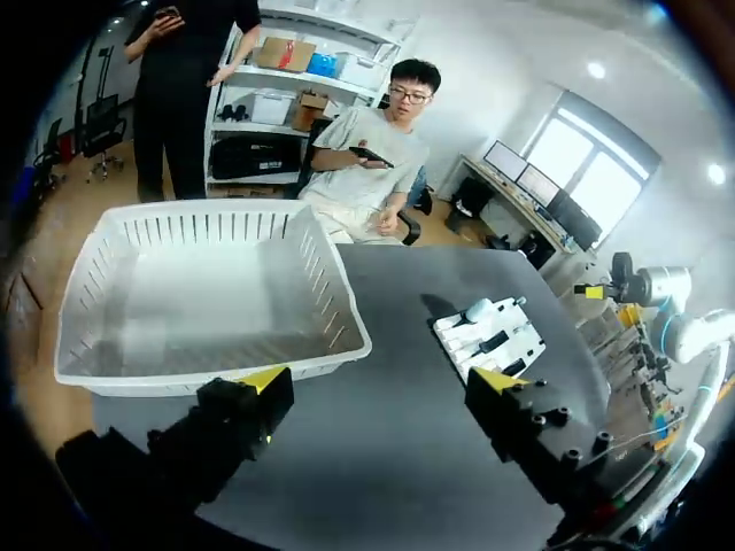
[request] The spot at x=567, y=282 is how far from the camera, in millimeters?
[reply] 2060 millimeters.
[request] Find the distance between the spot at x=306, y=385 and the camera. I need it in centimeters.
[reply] 23.7 centimeters.
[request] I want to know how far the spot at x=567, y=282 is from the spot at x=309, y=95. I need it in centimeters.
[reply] 295.0 centimeters.
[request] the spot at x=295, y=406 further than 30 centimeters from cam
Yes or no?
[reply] No.
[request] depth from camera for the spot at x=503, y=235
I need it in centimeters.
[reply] 268.7 centimeters.
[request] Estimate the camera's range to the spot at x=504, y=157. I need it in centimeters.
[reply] 227.5 centimeters.
